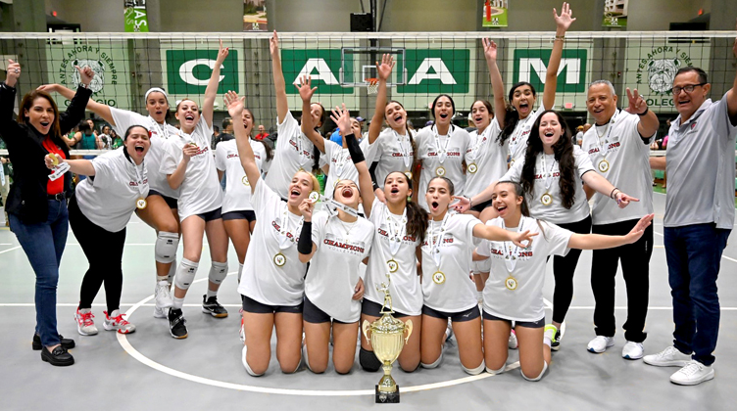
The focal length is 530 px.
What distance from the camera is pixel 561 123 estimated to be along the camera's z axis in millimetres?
3522

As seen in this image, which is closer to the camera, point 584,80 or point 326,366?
point 326,366

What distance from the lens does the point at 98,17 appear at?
716 inches

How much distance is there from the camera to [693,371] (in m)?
3.23

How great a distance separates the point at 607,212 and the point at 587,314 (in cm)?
141

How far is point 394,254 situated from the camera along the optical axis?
11.1 feet

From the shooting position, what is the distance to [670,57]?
50.5 feet

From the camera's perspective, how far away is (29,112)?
3.51 metres

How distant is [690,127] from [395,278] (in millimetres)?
2065

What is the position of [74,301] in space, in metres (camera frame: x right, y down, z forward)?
(-2.79, 0.92, 5.02)

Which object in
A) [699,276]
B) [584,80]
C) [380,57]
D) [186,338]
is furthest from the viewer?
[584,80]

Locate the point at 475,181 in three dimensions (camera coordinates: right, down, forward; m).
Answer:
(0.88, -0.20, 4.30)

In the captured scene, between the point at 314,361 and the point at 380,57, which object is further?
the point at 380,57

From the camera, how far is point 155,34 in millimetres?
7259

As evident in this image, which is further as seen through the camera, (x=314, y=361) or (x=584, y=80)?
(x=584, y=80)

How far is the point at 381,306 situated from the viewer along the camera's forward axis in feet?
11.2

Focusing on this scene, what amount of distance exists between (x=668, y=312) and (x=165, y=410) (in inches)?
164

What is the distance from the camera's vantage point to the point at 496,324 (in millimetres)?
3341

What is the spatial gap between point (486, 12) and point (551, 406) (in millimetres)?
15115

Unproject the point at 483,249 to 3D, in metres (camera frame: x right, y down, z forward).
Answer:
(0.78, 0.29, 3.54)

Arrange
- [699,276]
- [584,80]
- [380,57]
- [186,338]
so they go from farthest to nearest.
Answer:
[584,80], [380,57], [186,338], [699,276]

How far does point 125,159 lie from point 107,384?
5.21 feet

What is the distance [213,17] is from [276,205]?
1622cm
